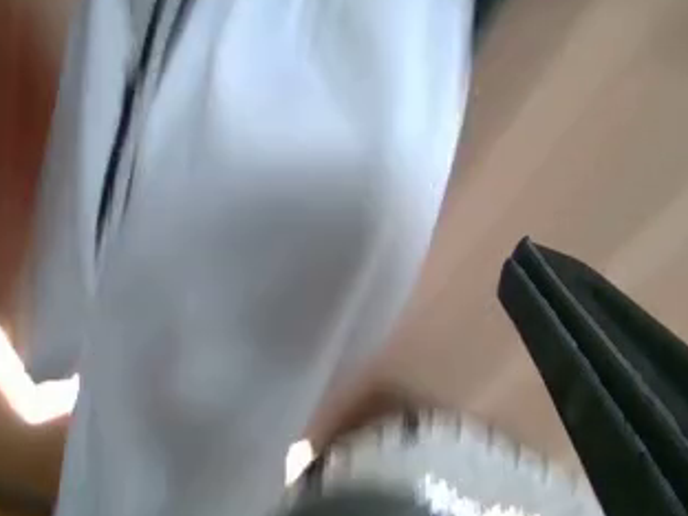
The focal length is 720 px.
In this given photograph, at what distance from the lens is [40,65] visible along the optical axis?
0.619 meters

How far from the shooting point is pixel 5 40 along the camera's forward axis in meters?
0.595

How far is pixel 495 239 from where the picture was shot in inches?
32.84

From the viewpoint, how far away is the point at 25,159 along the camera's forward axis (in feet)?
2.314

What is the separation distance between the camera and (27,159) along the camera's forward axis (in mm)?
706

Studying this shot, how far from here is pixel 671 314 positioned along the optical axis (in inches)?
35.42

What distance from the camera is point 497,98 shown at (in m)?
0.707
